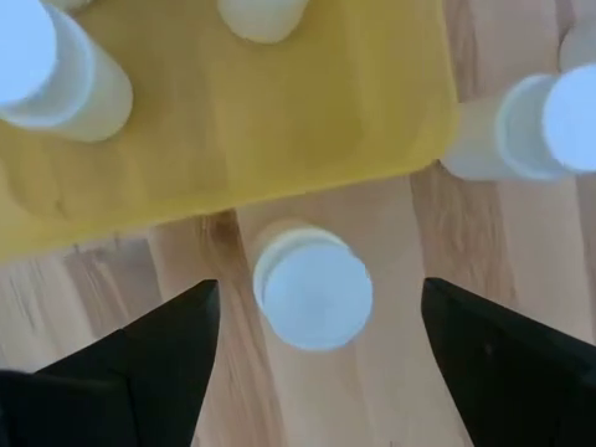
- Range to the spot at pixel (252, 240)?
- Around 7.6 inches.
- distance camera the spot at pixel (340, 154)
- Around 7.7 inches.
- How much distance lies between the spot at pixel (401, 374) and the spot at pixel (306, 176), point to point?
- Around 4.5 inches.
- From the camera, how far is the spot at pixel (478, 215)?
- Around 8.2 inches.
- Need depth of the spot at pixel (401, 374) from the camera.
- Around 8.3 inches.
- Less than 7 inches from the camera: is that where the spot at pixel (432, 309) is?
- Yes.
